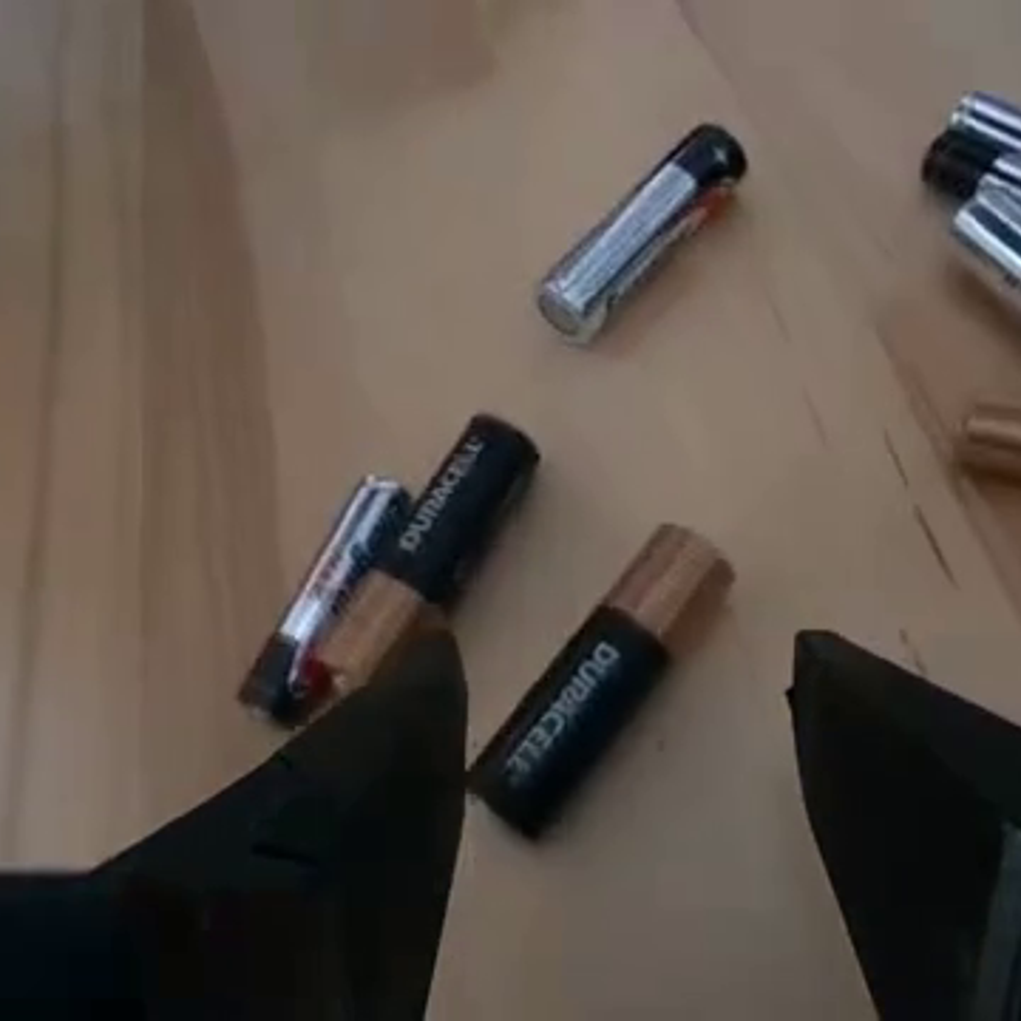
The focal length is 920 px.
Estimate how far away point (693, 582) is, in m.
0.13
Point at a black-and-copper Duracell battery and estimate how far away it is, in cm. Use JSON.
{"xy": [594, 684], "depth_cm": 12.5}
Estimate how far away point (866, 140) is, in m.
0.18
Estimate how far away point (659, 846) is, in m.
0.12
